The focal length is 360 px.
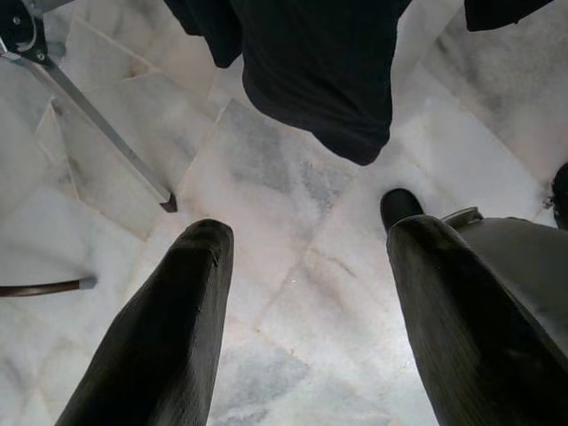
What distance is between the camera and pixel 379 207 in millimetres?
638

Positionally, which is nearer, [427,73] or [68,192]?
[427,73]

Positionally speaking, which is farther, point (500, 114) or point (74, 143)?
point (74, 143)

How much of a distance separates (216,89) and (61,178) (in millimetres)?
376

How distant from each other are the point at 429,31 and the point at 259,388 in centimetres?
72.5

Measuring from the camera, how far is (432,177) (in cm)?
61.9

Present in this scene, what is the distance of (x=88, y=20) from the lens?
685 mm

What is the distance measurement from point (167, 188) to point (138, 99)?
0.18 m

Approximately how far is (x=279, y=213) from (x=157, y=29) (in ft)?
1.35

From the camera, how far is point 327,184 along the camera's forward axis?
64.7cm

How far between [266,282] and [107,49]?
1.782 feet

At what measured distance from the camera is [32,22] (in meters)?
0.40

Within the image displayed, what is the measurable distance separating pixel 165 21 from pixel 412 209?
562 millimetres

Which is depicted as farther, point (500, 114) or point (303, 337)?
point (303, 337)

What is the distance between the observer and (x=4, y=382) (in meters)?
0.82

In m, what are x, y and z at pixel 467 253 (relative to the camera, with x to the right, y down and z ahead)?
(0.037, 0.008, 0.075)

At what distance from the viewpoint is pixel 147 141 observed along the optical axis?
0.69 meters

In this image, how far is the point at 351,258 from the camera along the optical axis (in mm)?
656

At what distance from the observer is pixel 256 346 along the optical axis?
703 millimetres

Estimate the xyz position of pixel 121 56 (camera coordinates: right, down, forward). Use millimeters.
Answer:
(-320, -303, 682)

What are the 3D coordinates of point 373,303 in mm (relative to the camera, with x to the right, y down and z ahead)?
(156, 165, 659)
